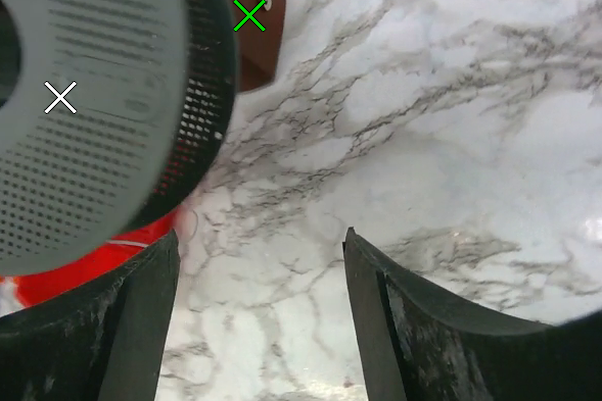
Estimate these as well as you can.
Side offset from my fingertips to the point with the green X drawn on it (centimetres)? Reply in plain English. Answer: That's 1.8 cm to the left.
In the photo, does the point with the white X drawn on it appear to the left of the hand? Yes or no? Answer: Yes.
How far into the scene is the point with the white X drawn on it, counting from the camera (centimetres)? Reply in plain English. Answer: About 15.8 cm from the camera.
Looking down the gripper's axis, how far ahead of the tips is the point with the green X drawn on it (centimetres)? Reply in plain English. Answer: About 28.6 cm, forward only.
